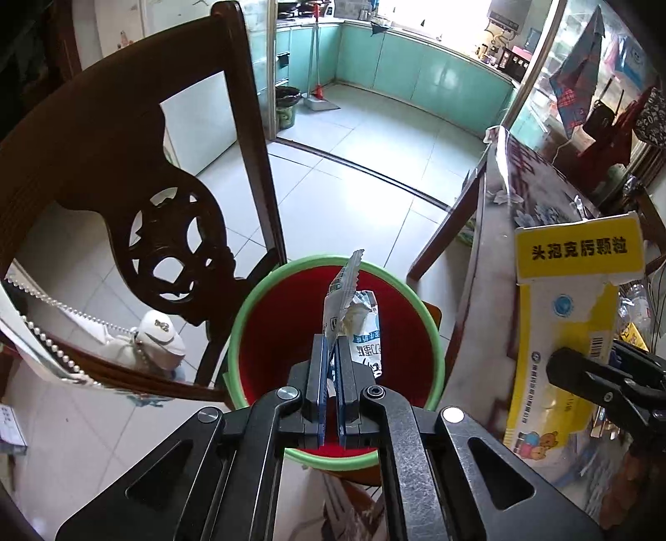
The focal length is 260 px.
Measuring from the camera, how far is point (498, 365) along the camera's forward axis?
0.190 meters

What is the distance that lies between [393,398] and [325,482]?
90.4 cm

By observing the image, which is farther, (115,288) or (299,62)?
(299,62)

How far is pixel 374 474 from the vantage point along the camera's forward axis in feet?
1.197

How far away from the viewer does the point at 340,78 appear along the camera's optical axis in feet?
6.924

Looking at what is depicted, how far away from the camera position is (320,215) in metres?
1.215

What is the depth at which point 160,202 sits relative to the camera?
0.229 m

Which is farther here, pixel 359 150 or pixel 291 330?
pixel 359 150

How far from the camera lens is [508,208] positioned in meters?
0.301

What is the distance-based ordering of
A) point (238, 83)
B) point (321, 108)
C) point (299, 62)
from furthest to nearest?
point (321, 108), point (299, 62), point (238, 83)

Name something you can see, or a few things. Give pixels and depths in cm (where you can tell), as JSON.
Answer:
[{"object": "dark carved wooden chair", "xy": [137, 200], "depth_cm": 19.9}, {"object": "crumpled silver-white wrapper", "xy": [352, 310]}]

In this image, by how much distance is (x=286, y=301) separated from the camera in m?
0.329

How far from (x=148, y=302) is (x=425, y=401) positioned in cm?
33.5

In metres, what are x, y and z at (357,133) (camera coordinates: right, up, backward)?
(0.211, 1.000, -1.626)

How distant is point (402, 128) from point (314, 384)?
7.074 ft

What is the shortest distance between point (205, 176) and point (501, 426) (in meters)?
1.603

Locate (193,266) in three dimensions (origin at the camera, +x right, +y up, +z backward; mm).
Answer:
(-180, 10, -310)

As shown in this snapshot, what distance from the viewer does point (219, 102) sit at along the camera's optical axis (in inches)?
43.80
